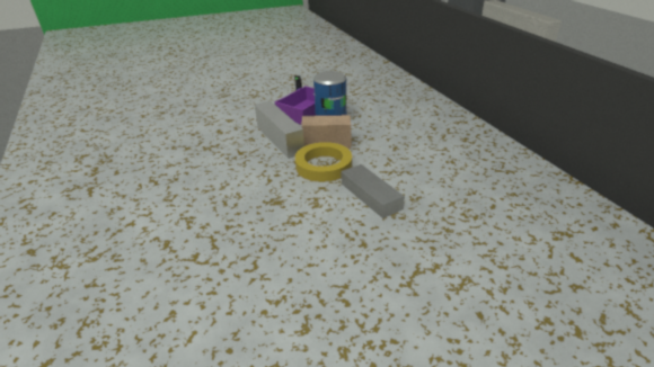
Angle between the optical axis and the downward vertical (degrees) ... 56°
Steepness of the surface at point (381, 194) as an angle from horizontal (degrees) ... 1°
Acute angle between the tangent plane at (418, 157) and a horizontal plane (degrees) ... 0°
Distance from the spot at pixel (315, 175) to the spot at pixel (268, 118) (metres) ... 0.19 meters
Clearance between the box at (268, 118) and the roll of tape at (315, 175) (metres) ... 0.01 meters
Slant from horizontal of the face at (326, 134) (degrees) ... 90°
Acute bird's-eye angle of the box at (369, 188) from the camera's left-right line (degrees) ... 58°
